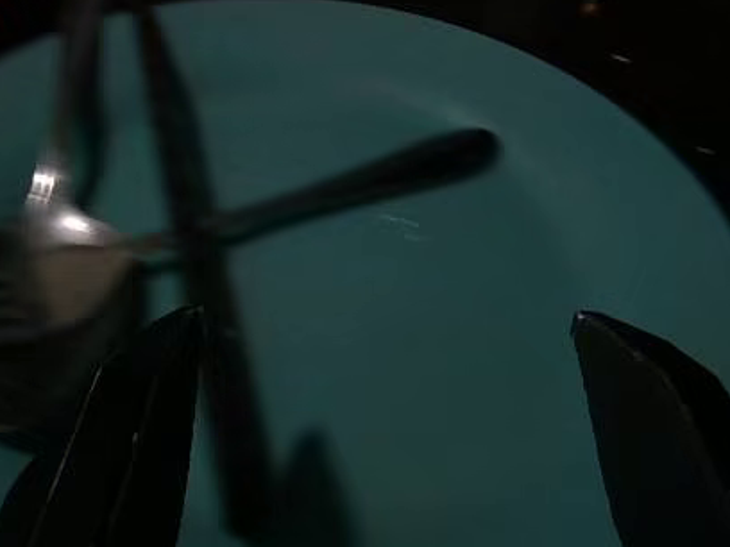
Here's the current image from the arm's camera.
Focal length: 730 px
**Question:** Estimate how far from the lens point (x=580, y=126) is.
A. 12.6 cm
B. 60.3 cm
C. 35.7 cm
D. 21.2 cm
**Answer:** D. 21.2 cm

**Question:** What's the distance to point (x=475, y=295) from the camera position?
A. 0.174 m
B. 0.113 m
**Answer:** A. 0.174 m

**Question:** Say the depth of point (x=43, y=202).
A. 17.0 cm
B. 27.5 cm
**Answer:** A. 17.0 cm

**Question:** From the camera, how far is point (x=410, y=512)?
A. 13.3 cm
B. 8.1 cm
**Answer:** A. 13.3 cm

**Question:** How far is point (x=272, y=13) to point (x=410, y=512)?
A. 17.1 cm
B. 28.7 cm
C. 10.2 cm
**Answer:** A. 17.1 cm

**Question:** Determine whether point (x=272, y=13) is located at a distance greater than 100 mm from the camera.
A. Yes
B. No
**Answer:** A. Yes

